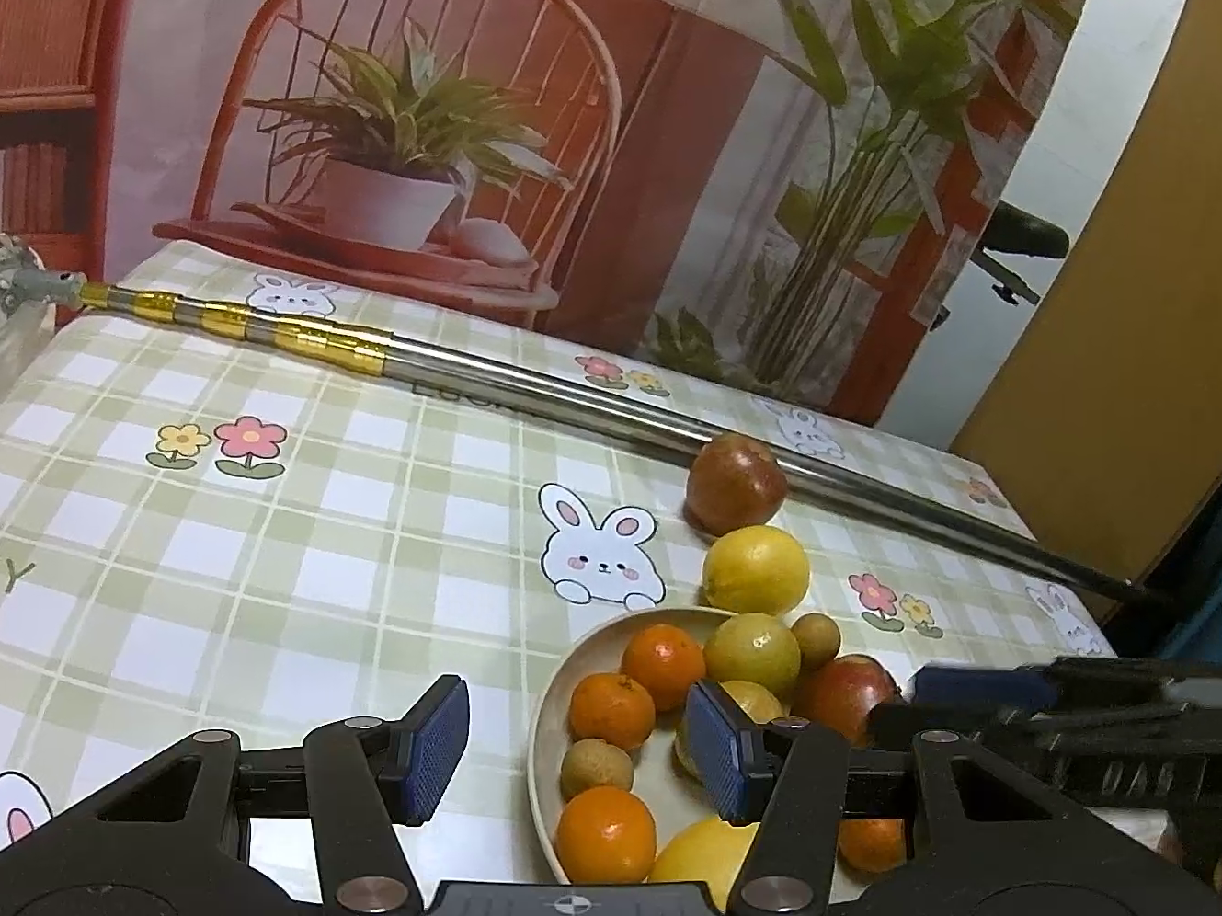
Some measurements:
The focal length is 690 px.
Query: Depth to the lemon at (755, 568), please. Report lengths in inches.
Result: 13.4
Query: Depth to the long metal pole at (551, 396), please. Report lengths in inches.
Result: 17.6
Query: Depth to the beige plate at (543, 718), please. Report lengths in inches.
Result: 10.0
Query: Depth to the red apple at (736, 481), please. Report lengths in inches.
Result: 15.6
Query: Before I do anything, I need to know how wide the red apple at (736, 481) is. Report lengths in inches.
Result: 2.3
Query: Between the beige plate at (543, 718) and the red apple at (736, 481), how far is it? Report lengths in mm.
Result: 205
